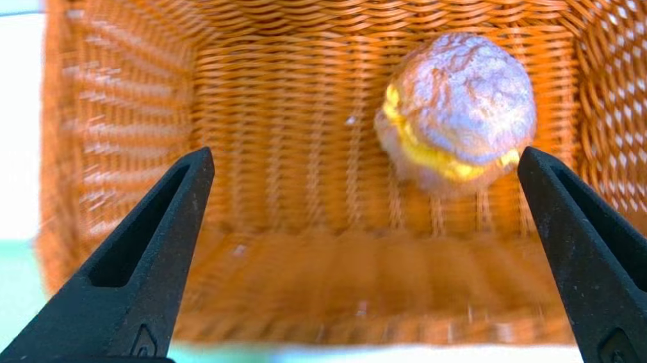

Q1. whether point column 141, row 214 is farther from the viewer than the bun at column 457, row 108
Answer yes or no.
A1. No.

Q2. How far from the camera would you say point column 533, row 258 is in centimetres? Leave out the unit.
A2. 20.6

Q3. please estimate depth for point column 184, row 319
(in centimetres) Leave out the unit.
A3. 18.2

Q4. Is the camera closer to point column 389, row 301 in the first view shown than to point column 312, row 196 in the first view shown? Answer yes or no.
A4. Yes.

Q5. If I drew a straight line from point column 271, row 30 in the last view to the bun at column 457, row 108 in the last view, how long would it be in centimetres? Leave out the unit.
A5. 13.8

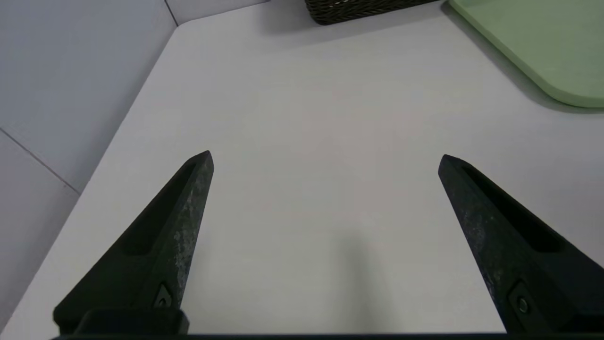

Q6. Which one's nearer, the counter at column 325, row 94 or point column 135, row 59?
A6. counter at column 325, row 94

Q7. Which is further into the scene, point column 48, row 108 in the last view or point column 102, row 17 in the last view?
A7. point column 102, row 17 in the last view

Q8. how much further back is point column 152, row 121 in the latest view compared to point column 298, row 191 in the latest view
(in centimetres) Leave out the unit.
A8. 11.2

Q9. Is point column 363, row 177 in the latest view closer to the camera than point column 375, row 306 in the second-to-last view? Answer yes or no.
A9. No.

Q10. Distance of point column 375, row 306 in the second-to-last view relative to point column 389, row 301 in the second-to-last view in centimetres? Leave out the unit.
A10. 0.7

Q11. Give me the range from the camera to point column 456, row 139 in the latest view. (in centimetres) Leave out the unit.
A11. 23.6

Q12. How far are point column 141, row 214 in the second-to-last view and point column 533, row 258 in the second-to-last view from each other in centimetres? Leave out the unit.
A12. 18.7

